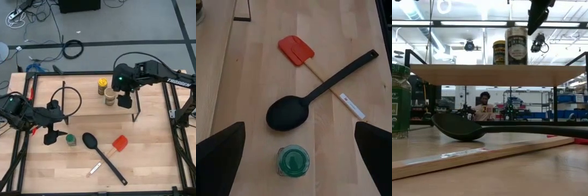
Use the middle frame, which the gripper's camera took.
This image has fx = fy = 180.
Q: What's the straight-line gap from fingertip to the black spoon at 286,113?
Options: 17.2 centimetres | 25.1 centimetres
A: 25.1 centimetres
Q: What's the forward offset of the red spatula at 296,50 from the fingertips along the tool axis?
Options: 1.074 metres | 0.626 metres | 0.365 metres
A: 0.365 metres
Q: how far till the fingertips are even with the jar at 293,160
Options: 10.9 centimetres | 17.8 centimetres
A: 10.9 centimetres
